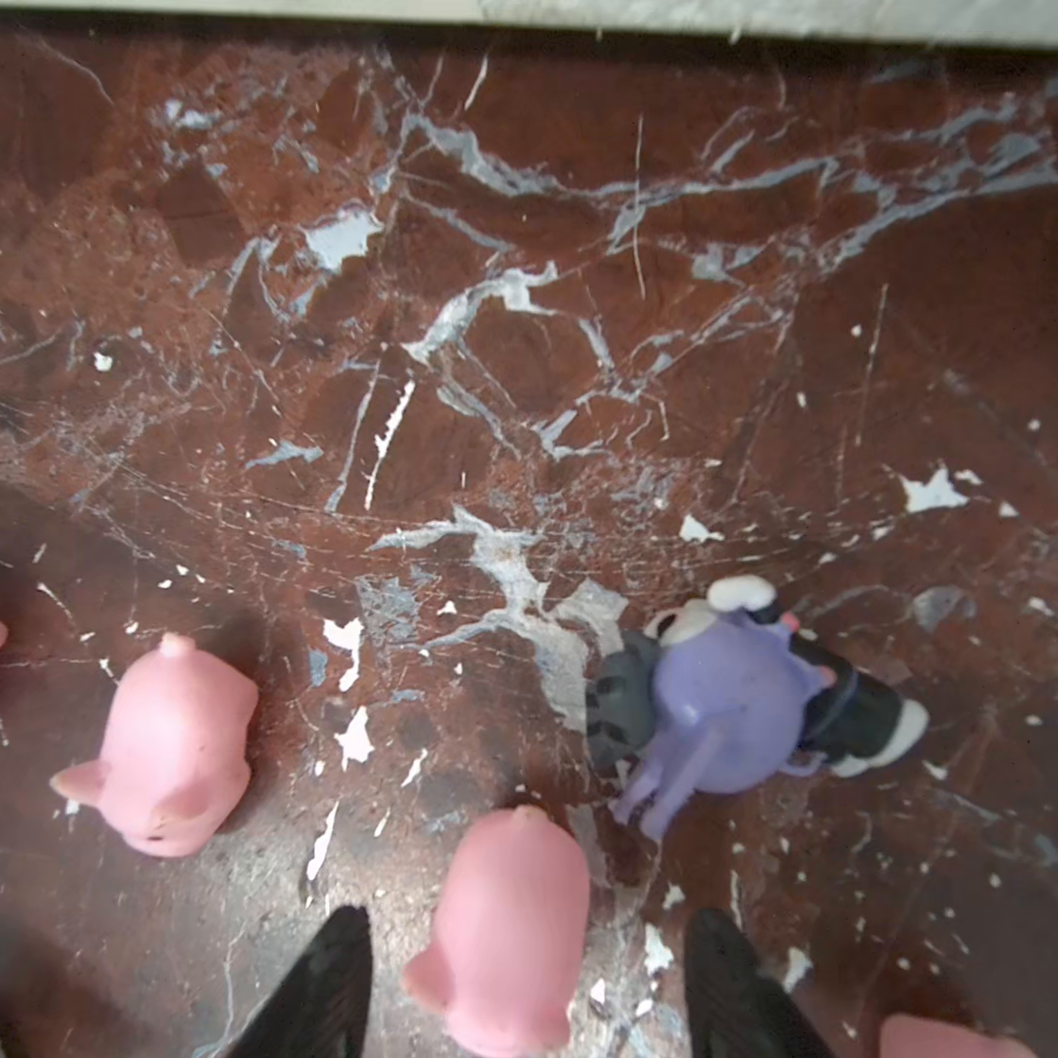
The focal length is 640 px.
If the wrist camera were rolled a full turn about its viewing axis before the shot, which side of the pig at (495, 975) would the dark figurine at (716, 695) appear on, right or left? right
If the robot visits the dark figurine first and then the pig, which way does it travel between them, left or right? left
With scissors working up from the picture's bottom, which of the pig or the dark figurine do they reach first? the pig
